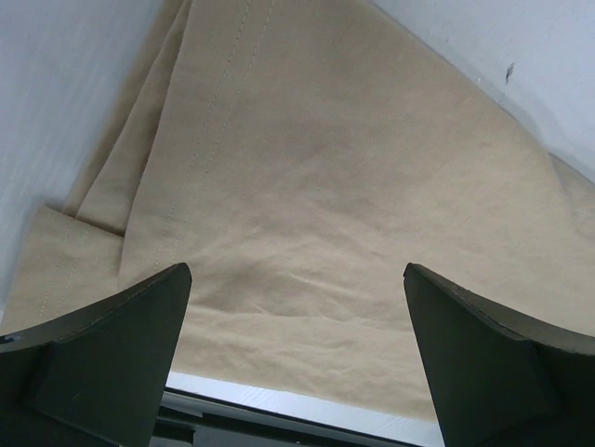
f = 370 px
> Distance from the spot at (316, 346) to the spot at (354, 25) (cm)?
About 18.9cm.
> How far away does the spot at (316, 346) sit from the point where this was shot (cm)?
About 24.4cm from the camera.
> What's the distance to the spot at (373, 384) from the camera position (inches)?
Around 11.2in.
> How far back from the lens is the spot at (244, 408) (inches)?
Somewhere near 11.5in.
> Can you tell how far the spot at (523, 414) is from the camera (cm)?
The depth is 7.1cm.
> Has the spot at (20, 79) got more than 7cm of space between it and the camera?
yep
